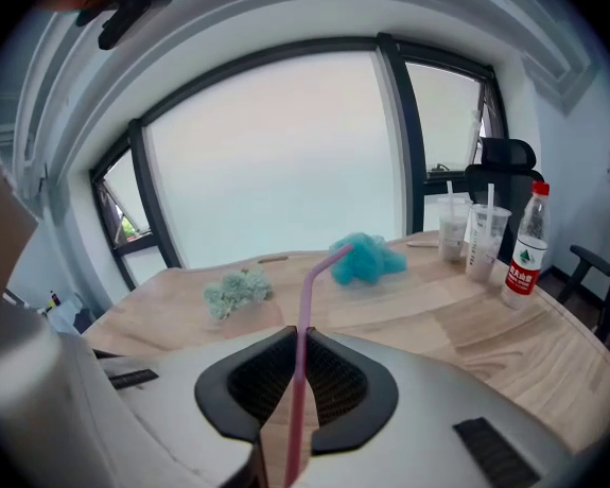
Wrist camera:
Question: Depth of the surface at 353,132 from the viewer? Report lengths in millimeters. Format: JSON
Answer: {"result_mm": 712}

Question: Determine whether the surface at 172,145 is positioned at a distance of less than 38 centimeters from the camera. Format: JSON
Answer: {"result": false}

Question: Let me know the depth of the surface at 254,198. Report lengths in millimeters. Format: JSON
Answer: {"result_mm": 867}

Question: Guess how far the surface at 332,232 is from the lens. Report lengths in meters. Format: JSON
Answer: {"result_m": 0.913}

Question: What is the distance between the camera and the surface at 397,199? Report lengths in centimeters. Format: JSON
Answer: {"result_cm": 81.9}

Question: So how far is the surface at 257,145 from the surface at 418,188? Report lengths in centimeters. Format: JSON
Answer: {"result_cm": 87.0}

